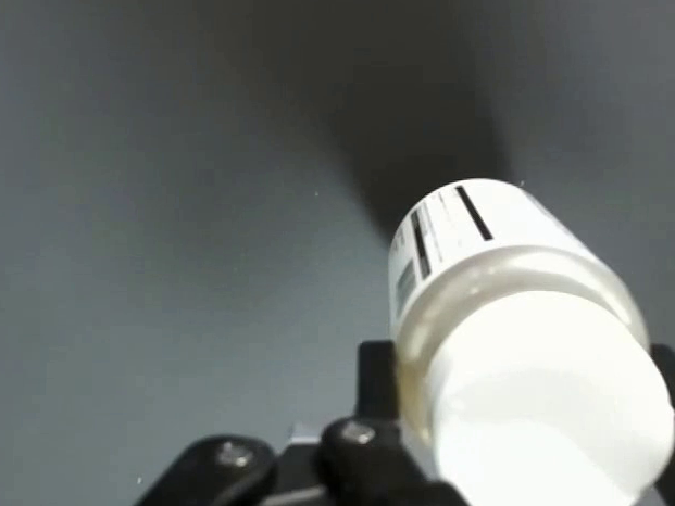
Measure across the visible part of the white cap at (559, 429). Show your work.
Actual size ≈ 4.5 cm
Edge pixels: (459, 325), (632, 505)
Apparent size = √((632 − 459)² + (505 − 325)²) = 250 px
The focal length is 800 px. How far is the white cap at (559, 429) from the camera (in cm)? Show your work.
Distance from the camera = focal length × actual size / apparent size = 800 × 4.5 / 250 = 14.4 cm
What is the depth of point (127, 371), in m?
0.277
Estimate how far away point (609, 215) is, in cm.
27.5
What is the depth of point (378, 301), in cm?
27.7
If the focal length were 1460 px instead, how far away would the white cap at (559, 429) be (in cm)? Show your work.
Distance from the camera = focal length × actual size / apparent size = 1460 × 4.5 / 250 = 26.3 cm
